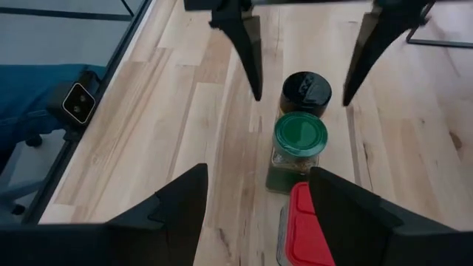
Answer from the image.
Operator: For a two-finger grasp, how wide is the lid @ column 299, row 128, in m? Roughly is fine. Just the number.
Robot: 0.04
Operator: Find the distance between the lid @ column 299, row 128 and the camera. (in m) Roughly is fine. Just the number.
Robot: 0.20
